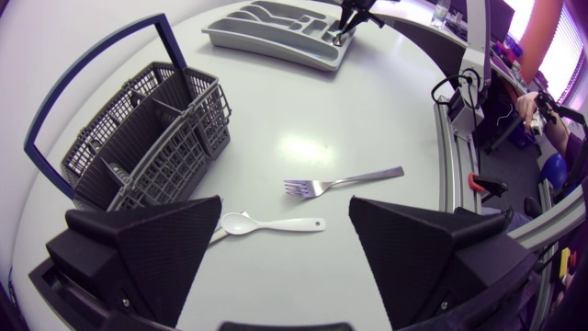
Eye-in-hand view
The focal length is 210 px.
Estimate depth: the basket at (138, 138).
22.0 centimeters
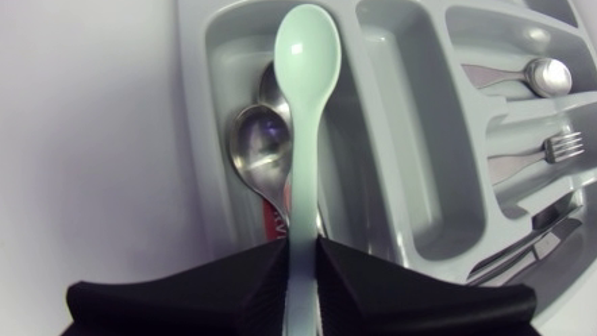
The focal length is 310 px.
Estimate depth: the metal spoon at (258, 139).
12.9 centimeters
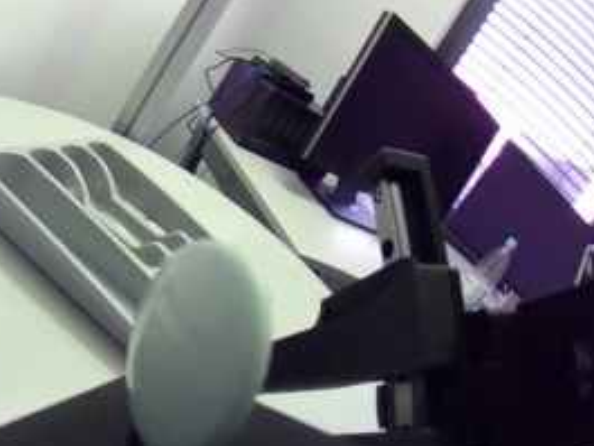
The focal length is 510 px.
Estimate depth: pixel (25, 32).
81.2 centimeters
